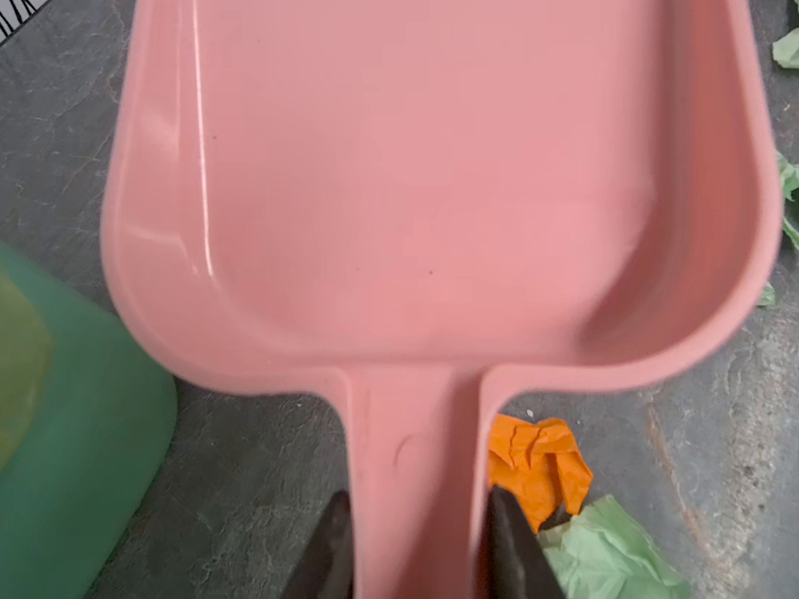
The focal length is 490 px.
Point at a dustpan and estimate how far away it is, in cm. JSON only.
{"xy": [434, 130], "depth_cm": 12.7}
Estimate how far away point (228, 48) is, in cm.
13.5
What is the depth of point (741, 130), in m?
0.099
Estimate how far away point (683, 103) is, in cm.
11.9
